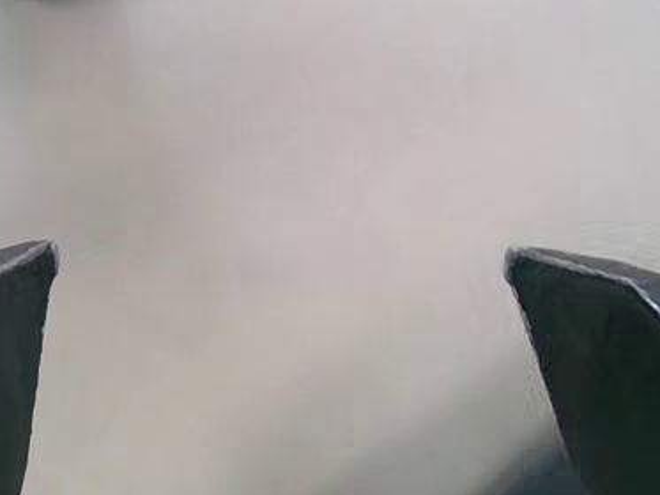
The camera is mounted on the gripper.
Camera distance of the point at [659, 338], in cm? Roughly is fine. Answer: Somewhere near 8 centimeters.
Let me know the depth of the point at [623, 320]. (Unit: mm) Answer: Close to 81 millimeters.
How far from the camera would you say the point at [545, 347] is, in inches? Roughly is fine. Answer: Approximately 4 inches.
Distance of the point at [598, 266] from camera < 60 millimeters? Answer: no
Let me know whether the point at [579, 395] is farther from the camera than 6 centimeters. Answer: yes
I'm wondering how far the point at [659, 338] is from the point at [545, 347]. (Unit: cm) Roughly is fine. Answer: Roughly 2 centimeters in a straight line.
